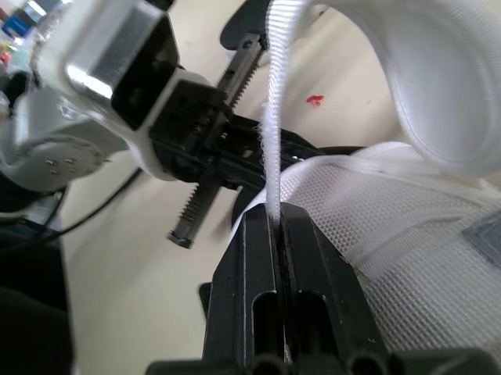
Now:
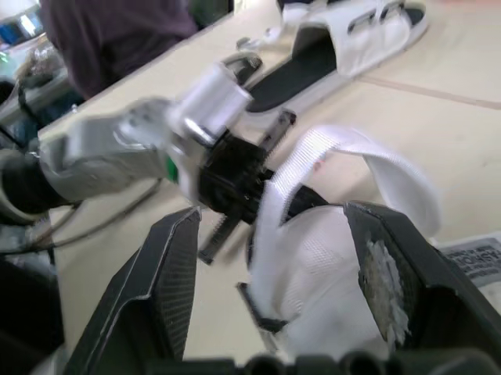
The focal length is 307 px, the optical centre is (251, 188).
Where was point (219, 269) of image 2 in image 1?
[207, 248]
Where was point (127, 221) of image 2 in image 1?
[122, 199]
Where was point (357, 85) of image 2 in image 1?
out of view
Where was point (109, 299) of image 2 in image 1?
on the gripper
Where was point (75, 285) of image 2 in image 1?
[80, 274]
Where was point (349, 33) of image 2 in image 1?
out of view
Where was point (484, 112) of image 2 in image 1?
out of view
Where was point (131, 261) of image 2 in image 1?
on the gripper
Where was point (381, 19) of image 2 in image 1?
out of view
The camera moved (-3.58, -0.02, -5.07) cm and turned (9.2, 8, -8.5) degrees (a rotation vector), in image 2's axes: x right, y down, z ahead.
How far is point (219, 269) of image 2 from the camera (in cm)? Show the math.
In image 1: (207, 248)
Lens distortion: small
With the camera's turn undone = (207, 248) rotated by (-9.2, -8, 8.5) degrees = (146, 293)
Disparity in x = 146 - 219 = -73 px
Pixels from centre = 146 - 251 = -105 px
Depth = (focal length * move right - pixels from centre * move ahead) / disparity = (307 * (-3.58) - (-105) * (-5.07)) / (-73) = (-1099.06 - 532.35) / (-73) = -1631.41 / (-73) = 22.3 cm
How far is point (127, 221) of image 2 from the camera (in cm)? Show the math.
In image 1: (122, 199)
Lens distortion: small
With the camera's turn undone = (122, 199) rotated by (-9.2, -8, 8.5) degrees = (62, 227)
Disparity in x = 62 - 127 = -65 px
Pixels from centre = 62 - 251 = -189 px
Depth = (focal length * move right - pixels from centre * move ahead) / disparity = (307 * (-3.58) - (-189) * (-5.07)) / (-65) = (-1099.06 - 958.23) / (-65) = -2057.29 / (-65) = 31.7 cm
